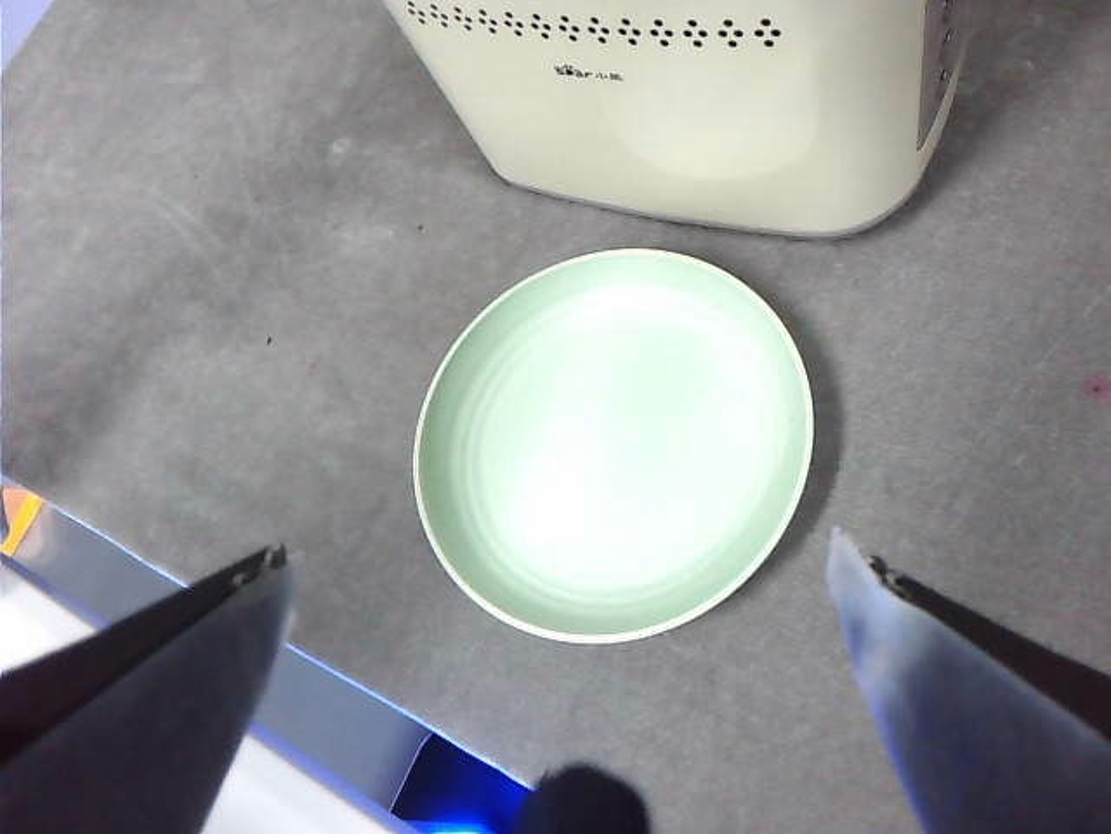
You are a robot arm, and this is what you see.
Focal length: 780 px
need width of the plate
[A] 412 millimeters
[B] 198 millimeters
B
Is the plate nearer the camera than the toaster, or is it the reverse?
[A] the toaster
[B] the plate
A
